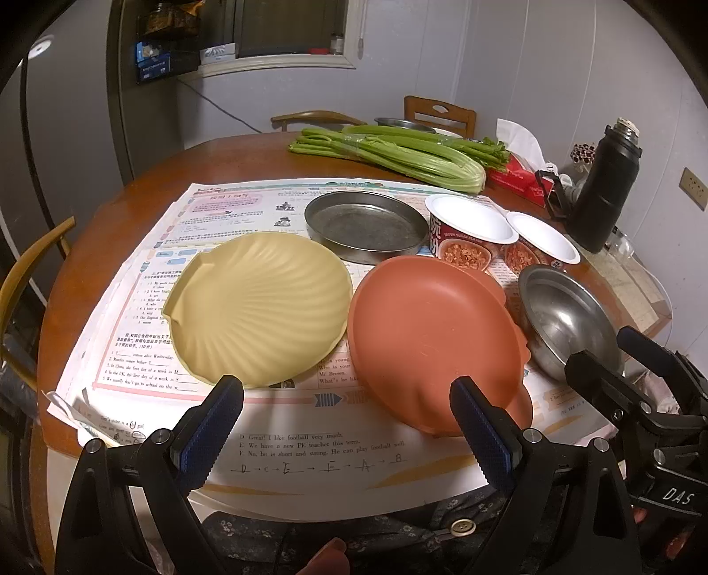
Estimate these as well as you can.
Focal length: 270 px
- more distant: the point at column 332, row 359 or the point at column 381, row 168: The point at column 381, row 168
- spatial distance the point at column 310, row 242 to the point at column 348, row 357: 11.0 centimeters
- camera range gap the point at column 277, row 303 over the point at column 366, row 355: 4.3 centimeters
- direct distance the point at column 332, row 359–the point at column 474, row 270: 15.4 centimeters
- distance from camera to the point at column 474, row 270: 23.6 centimeters
- depth reading for the point at column 348, row 357: 19.2 centimeters
- true distance the point at column 381, row 168 to the point at column 277, row 303: 39.5 centimeters
